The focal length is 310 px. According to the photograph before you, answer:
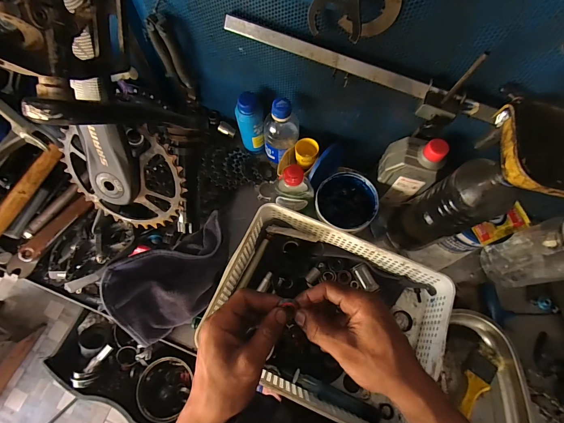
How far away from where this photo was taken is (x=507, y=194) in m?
0.345

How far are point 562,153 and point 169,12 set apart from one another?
51.7 centimetres

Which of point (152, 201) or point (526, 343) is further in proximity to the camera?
point (526, 343)

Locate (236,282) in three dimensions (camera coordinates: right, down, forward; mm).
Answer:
(-79, 122, 525)

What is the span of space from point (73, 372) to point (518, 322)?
781mm

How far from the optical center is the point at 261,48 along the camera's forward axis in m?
0.439

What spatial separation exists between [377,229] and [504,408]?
330 millimetres

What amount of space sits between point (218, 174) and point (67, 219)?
27.7cm

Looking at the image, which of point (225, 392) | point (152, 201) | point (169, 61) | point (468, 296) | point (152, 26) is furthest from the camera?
point (468, 296)

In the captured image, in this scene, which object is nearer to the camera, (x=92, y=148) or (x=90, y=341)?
(x=92, y=148)

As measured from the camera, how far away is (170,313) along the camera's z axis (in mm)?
471

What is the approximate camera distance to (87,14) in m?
0.170

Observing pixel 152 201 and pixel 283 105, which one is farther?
pixel 283 105

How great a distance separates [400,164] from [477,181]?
0.402 ft

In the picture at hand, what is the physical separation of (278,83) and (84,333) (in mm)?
564

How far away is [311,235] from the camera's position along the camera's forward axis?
1.737 feet

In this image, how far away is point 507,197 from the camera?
347 mm

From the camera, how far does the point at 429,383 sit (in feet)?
0.922

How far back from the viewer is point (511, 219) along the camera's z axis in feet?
1.604

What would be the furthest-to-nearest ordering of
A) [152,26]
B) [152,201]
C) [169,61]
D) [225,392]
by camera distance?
1. [169,61]
2. [152,26]
3. [152,201]
4. [225,392]

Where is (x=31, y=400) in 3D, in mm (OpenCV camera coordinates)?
(-977, 738, 1191)

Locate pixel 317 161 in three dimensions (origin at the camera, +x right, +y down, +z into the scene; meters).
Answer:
(0.060, -0.085, 0.520)

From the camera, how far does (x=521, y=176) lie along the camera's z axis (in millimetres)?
271
